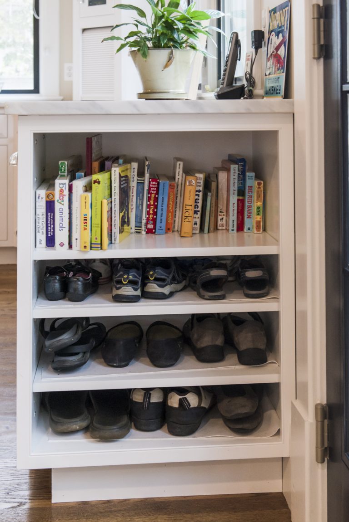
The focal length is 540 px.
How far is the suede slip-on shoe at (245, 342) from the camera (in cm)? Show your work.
Edges: (248, 312), (248, 366)
Real size across the line of sight ~ 13.1 cm
Size in pixels = 366 - 312 = 54 px
Distance = focal length * real size / size in pixels = 540 * 13.1 / 54 = 131.0 cm
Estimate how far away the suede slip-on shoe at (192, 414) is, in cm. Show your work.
Edges: (189, 386), (189, 435)
Real size across the line of sight ~ 11.8 cm
Size in pixels = 435 - 386 = 49 px
Distance = focal length * real size / size in pixels = 540 * 11.8 / 49 = 130.0 cm
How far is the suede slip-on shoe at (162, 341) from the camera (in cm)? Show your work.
Edges: (164, 321), (164, 368)
Real size across the line of sight ~ 11.6 cm
Size in pixels = 368 - 321 = 47 px
Distance = focal length * real size / size in pixels = 540 * 11.6 / 47 = 133.3 cm
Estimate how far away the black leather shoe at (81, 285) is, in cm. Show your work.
Edges: (79, 263), (79, 302)
Real size across the line of sight ~ 9.3 cm
Size in pixels = 302 - 263 = 39 px
Distance = focal length * real size / size in pixels = 540 * 9.3 / 39 = 128.8 cm
